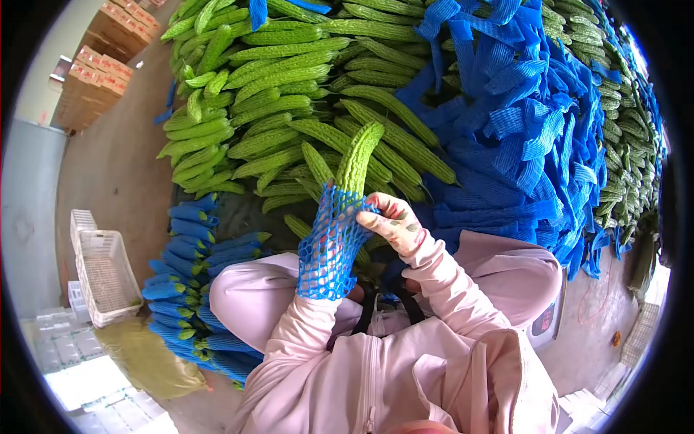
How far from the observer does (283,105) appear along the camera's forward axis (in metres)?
0.559

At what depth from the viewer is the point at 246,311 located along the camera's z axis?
33.4 cm

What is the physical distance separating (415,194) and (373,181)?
12.5 cm

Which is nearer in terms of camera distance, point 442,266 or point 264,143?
point 442,266

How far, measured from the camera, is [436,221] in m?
0.587

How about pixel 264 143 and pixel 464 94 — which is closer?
pixel 464 94

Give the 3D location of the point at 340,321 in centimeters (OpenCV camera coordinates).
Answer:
(0.4, 23.9, 43.6)

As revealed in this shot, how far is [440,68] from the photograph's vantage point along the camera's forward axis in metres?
0.493

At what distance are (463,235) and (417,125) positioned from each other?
1.014 ft

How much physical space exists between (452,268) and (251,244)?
0.623m

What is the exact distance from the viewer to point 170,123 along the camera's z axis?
570mm

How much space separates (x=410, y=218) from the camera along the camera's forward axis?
0.300 m

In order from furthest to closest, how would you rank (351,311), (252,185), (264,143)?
1. (252,185)
2. (264,143)
3. (351,311)

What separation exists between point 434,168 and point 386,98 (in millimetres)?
232

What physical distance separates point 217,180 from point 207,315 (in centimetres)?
48.8

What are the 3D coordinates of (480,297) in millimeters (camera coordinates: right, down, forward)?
(228, 139, 281)

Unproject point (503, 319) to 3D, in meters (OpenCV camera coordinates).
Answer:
(0.263, 0.174, 0.248)

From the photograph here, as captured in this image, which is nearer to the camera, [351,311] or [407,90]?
[351,311]

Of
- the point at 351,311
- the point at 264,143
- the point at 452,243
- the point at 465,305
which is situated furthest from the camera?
the point at 264,143

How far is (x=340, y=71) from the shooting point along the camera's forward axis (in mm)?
623

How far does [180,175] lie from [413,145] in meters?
0.815

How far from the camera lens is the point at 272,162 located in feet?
2.034

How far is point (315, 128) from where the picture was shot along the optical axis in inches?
21.69
